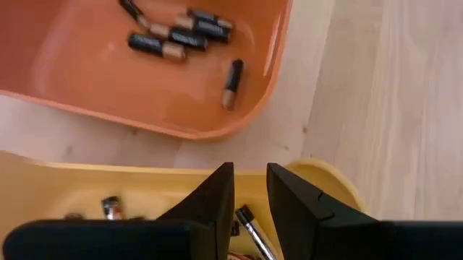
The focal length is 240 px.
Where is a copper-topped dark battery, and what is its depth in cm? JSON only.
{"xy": [203, 27], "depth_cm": 19.3}
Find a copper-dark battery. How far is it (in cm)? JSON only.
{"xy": [145, 43], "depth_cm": 19.2}
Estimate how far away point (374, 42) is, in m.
0.215
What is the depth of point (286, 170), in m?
0.095
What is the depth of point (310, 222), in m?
0.063
